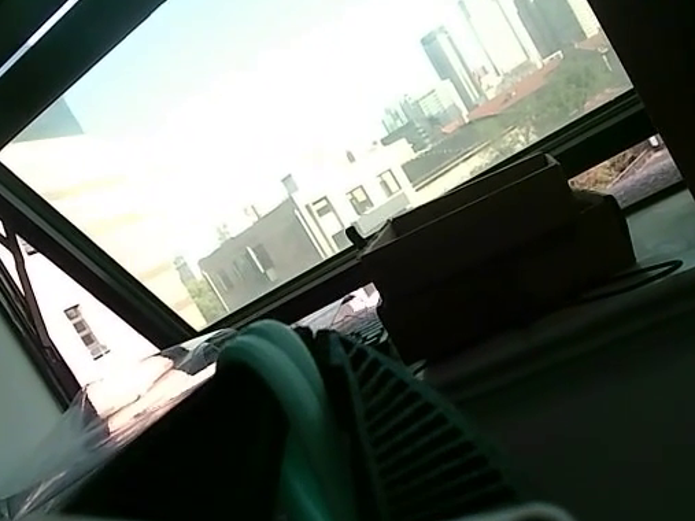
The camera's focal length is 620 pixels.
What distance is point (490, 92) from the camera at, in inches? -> approximately 30.1 in
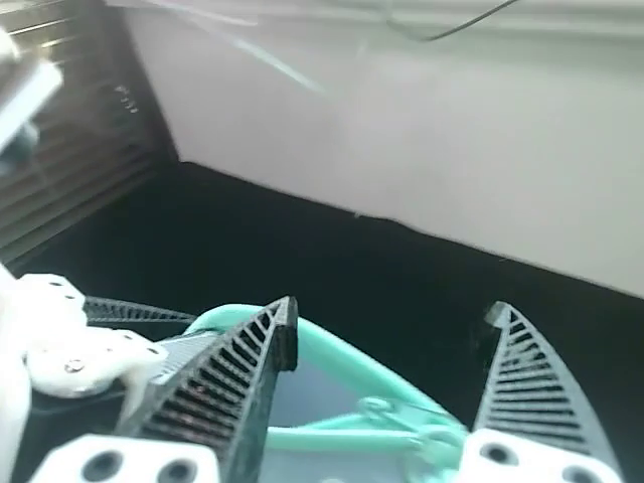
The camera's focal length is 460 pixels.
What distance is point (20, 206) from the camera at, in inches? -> approximately 25.5 in
